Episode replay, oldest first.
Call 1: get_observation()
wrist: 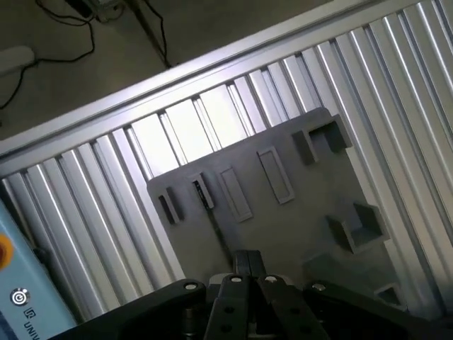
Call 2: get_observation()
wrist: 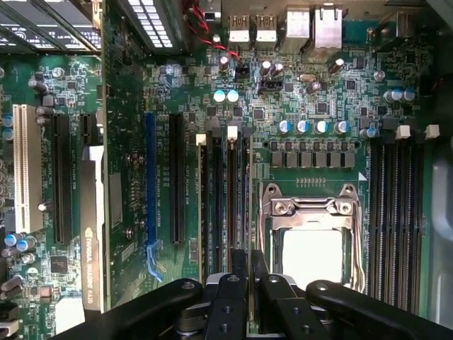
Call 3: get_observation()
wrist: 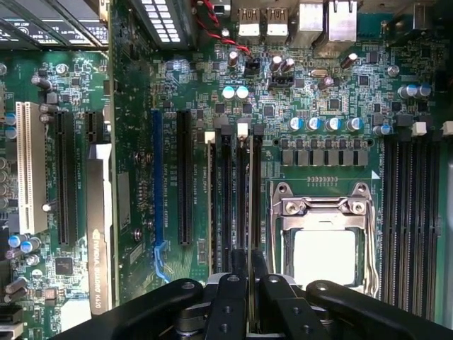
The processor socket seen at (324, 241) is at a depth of nineteen centimetres.
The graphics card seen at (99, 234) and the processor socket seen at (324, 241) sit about fourteen centimetres from each other.
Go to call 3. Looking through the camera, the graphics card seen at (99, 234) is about thirteen centimetres away.
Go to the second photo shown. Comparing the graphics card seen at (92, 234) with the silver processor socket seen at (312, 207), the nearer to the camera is the graphics card.
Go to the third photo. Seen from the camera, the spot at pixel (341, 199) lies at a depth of nineteen centimetres.
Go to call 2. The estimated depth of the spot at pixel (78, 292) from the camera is twenty centimetres.
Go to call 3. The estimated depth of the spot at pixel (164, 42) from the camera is eighteen centimetres.
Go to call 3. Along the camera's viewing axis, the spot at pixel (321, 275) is nineteen centimetres out.
